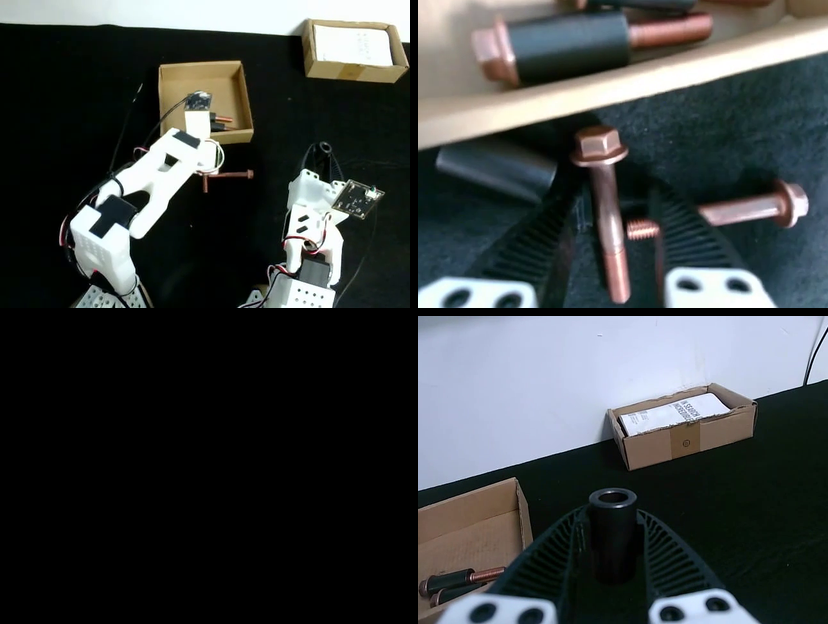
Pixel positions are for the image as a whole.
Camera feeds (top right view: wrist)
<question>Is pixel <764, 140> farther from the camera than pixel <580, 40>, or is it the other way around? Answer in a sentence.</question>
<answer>Of the two, pixel <764, 140> and pixel <580, 40>, the farther is pixel <764, 140>.</answer>
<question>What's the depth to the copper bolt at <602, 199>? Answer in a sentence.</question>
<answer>The copper bolt at <602, 199> has a depth from the camera of 11.2 cm.</answer>
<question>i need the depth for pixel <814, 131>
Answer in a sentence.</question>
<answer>Relative to the camera, pixel <814, 131> sits at a depth of 13.3 cm.</answer>
